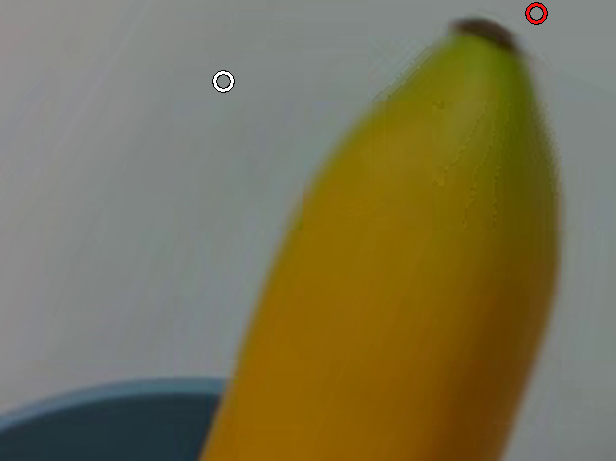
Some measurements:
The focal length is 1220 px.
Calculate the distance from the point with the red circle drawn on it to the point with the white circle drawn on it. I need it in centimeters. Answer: 9.2 centimeters.
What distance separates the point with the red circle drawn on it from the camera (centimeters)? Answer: 34.3 centimeters.
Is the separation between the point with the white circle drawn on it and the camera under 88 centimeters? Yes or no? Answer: Yes.
